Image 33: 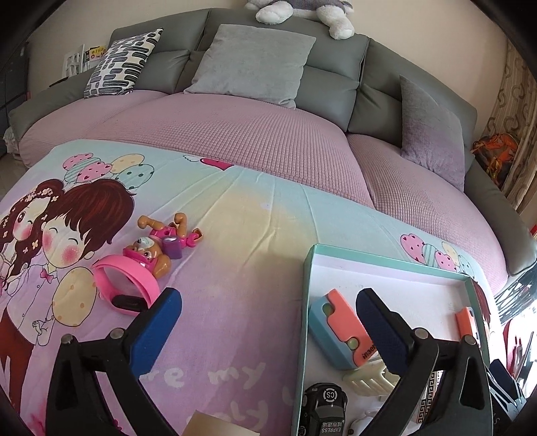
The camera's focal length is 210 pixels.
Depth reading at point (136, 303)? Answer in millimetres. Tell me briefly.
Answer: Roughly 134 millimeters.
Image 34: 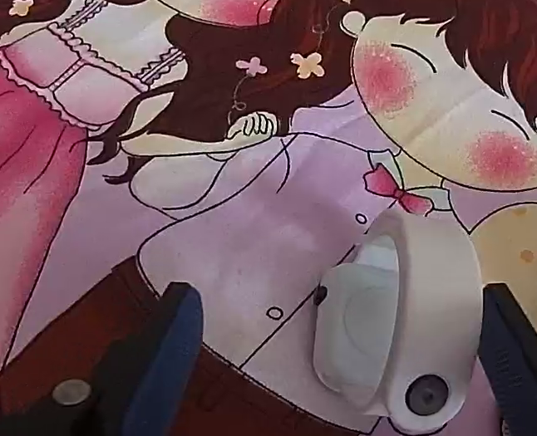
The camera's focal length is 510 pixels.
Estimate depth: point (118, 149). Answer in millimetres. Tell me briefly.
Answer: Roughly 158 millimeters from the viewpoint.
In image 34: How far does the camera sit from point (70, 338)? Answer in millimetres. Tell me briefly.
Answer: The camera is 128 millimeters from point (70, 338).
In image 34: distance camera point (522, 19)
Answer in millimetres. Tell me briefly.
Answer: 214 millimeters, roughly.
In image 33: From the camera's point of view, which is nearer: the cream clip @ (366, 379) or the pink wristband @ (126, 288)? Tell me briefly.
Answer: I'd say the cream clip.
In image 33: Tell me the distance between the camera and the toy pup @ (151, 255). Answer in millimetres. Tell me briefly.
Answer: Around 147 millimeters.
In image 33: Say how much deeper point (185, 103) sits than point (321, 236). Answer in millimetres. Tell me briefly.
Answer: Just about 248 millimeters.
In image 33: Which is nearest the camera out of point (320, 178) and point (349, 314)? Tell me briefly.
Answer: Looks like point (349, 314).
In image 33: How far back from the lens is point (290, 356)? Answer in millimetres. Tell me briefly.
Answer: It's roughly 142 millimeters from the lens.
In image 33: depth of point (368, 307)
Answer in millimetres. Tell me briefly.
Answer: 92 millimeters from the camera.
